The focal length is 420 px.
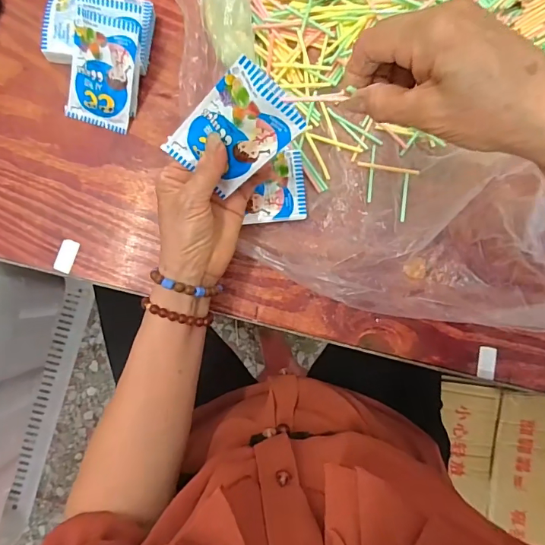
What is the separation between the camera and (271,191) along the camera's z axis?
1.362 feet

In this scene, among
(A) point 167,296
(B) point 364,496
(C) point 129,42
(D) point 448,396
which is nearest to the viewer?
(B) point 364,496

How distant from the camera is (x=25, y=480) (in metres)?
0.978

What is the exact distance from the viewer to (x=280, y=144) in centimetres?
30.3

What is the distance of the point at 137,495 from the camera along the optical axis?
341 millimetres

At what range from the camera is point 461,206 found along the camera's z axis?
404 mm

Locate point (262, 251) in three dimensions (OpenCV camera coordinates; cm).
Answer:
(-1.0, -2.1, 41.1)

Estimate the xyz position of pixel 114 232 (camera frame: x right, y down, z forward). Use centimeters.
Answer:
(-16.2, -4.2, 42.5)

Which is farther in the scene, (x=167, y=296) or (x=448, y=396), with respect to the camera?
(x=448, y=396)

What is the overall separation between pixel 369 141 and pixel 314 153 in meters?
0.061

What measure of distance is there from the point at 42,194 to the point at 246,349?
0.693 metres

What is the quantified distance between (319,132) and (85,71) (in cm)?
24.5

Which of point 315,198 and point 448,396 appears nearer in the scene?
point 315,198

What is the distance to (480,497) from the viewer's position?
2.622 feet

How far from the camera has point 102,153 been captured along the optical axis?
1.408 feet

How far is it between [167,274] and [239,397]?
0.231 metres

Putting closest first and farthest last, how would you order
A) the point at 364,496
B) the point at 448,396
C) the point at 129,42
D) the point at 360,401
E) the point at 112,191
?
1. the point at 364,496
2. the point at 129,42
3. the point at 112,191
4. the point at 360,401
5. the point at 448,396

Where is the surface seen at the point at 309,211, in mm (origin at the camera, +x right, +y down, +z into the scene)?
(38, -64, 436)

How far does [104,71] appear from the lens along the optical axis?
400mm

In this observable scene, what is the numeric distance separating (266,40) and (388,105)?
0.845 feet

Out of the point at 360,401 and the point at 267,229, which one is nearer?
the point at 267,229

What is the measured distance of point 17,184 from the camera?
41.8 cm

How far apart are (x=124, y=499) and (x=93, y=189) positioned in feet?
0.935
